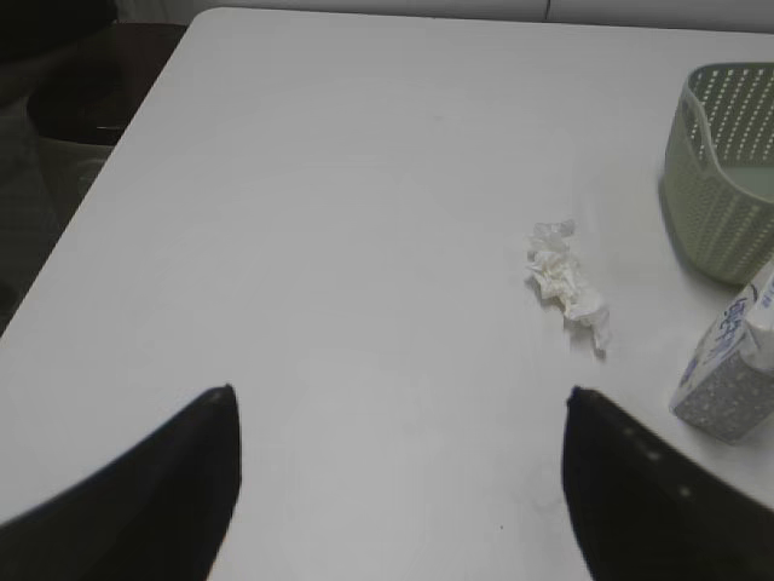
> Could you estimate how far the basket at column 718, row 172 is from the camera? I need it in millimetres. Just the number.
363
> For a straight-on approach to the basket at column 718, row 172, what lateral and vertical repositioning does the gripper need first? I need it in millimetres.
195 to the right and 2 up
